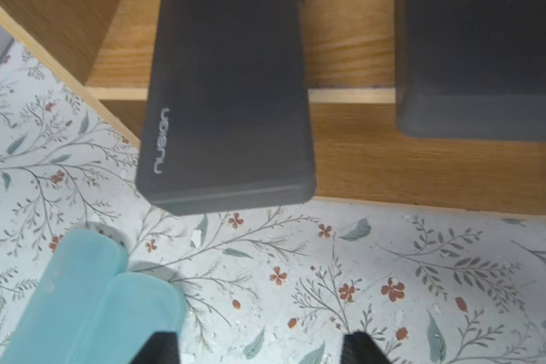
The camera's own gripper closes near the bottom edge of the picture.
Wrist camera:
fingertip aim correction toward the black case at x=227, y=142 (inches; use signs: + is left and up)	+0.5, +1.4
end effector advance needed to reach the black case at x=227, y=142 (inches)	2.3
